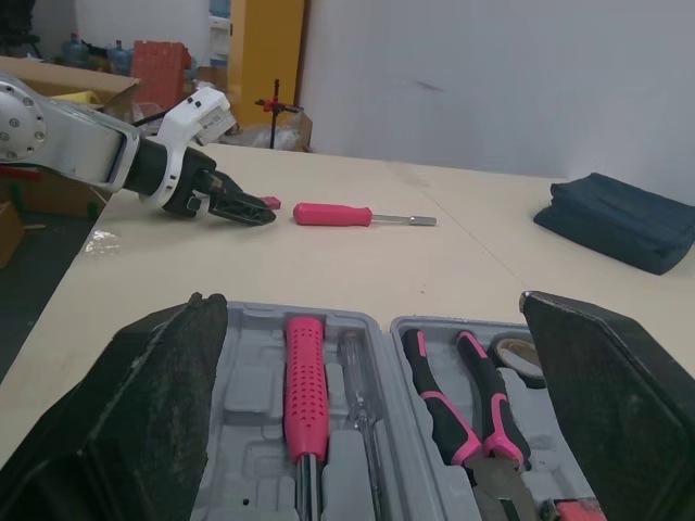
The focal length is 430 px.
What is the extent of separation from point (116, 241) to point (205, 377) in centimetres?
32.0

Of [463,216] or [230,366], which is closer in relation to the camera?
[230,366]

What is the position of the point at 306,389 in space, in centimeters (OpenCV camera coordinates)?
(-2.3, 6.6, 22.2)

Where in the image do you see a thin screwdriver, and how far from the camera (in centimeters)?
[356,382], 24.2 centimeters

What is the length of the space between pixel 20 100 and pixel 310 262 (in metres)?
0.238

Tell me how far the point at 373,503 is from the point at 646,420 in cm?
14.8

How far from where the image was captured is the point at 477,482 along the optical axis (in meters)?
0.193

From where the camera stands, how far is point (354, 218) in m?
0.468

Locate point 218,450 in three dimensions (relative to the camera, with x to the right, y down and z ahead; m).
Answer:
(-0.060, 0.085, 0.191)

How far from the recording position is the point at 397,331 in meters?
0.285

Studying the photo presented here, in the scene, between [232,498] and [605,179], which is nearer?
[232,498]

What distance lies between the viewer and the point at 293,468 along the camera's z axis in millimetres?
191

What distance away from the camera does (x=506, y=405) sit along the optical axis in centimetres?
24.0

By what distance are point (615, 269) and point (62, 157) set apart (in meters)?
0.573

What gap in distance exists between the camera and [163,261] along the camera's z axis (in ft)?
1.119

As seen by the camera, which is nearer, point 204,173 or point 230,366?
point 230,366

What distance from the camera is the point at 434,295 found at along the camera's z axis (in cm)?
37.1

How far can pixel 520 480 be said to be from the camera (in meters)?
0.196
